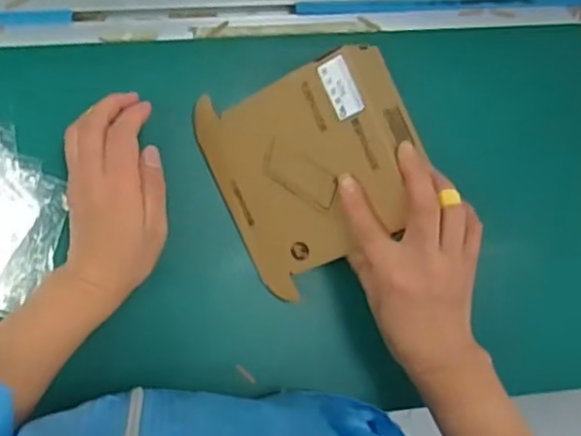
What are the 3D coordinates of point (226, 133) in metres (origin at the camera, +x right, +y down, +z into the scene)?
(-0.047, -0.062, 0.485)

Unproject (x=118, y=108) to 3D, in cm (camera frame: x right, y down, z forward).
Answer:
(-11.5, -7.3, 43.6)

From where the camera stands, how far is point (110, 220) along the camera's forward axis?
420mm

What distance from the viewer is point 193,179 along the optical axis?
0.49m

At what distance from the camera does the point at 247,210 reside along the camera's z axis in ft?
1.62

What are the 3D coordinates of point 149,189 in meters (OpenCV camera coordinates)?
(-0.094, -0.019, 0.435)

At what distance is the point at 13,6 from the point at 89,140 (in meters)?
0.14

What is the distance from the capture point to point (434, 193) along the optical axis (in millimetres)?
441

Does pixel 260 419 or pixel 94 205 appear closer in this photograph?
pixel 260 419

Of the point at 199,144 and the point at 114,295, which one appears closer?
the point at 114,295

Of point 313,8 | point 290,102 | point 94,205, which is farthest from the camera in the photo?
point 313,8

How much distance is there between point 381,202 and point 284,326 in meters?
0.12

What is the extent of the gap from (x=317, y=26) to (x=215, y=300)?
0.23m

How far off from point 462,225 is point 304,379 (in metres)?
0.17

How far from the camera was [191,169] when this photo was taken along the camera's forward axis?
1.617 feet

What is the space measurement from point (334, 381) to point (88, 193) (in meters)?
0.23

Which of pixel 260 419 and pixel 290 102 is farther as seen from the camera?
pixel 290 102

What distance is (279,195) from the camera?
1.588 feet

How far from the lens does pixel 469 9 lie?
558 mm

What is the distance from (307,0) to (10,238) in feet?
0.96

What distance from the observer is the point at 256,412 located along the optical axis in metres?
0.39

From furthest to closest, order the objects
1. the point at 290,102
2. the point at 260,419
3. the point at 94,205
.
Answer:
the point at 290,102 → the point at 94,205 → the point at 260,419

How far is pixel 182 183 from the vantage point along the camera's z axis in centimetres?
49.2
